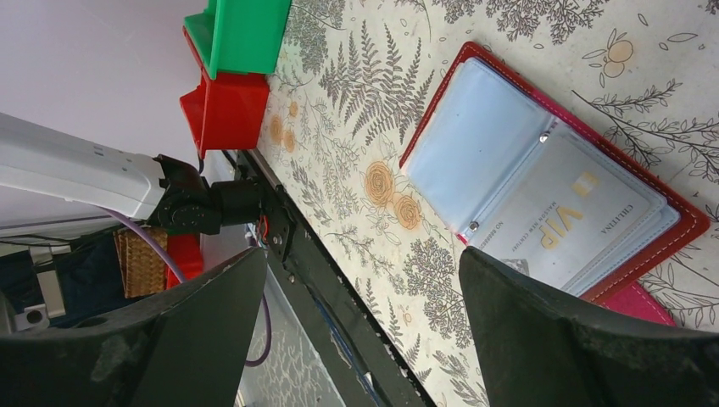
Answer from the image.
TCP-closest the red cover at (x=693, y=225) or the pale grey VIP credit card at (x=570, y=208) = The pale grey VIP credit card
